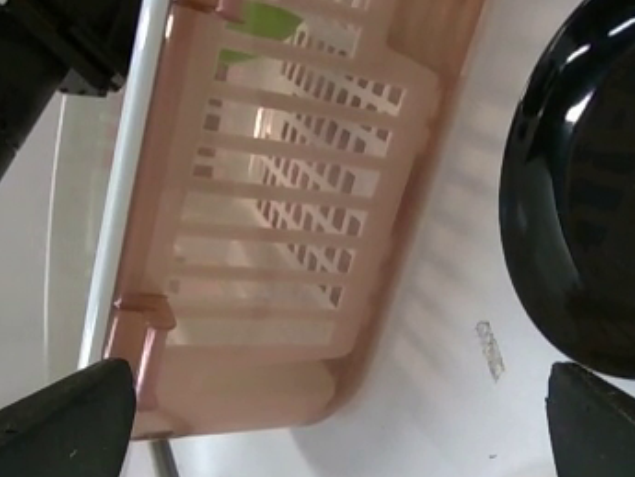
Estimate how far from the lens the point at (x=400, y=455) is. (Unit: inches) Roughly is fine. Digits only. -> 15
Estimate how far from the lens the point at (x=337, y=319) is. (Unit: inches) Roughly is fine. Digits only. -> 16
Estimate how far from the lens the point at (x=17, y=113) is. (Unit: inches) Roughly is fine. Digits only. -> 17
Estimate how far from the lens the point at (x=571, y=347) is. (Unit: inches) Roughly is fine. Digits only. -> 10
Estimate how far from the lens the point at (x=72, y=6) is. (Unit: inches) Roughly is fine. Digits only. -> 17
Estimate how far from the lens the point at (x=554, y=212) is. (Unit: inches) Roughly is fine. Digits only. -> 11
